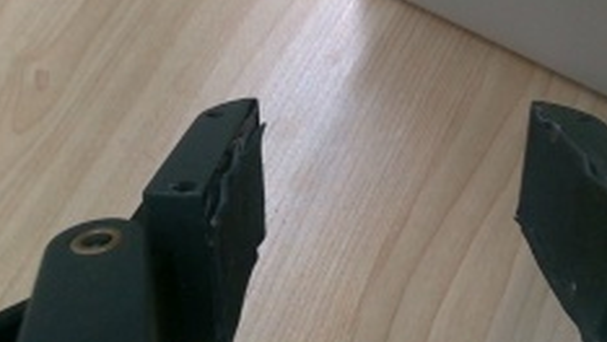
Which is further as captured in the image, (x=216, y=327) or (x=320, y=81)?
(x=320, y=81)

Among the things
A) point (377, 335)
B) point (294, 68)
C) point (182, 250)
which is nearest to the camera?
point (182, 250)

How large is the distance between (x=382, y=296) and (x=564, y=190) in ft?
0.406

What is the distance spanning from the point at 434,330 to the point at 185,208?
0.485 ft

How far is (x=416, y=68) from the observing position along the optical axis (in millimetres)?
218

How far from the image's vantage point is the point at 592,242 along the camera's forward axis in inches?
3.17

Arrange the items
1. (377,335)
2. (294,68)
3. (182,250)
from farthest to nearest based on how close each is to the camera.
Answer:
(294,68), (377,335), (182,250)

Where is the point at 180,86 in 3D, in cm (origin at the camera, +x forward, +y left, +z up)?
(22.9, 4.8, 3.4)

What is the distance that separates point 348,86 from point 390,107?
1.8cm

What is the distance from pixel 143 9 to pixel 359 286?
0.467 ft

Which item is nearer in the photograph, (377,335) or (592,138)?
(592,138)

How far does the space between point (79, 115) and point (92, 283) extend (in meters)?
0.179

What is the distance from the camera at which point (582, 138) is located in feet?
0.290

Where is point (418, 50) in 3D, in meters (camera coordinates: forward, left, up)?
(0.220, -0.046, 0.048)

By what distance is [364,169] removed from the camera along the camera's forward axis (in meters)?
0.214

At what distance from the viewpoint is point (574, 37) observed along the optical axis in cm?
17.7

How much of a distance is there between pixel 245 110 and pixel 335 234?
117 millimetres

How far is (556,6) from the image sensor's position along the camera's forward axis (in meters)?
0.166

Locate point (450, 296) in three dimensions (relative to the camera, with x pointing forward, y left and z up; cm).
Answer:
(20.2, -5.4, -4.6)

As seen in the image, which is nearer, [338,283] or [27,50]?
[338,283]

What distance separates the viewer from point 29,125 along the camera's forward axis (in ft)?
0.768

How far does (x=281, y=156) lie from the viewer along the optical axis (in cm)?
21.9

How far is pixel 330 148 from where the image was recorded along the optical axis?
0.713ft
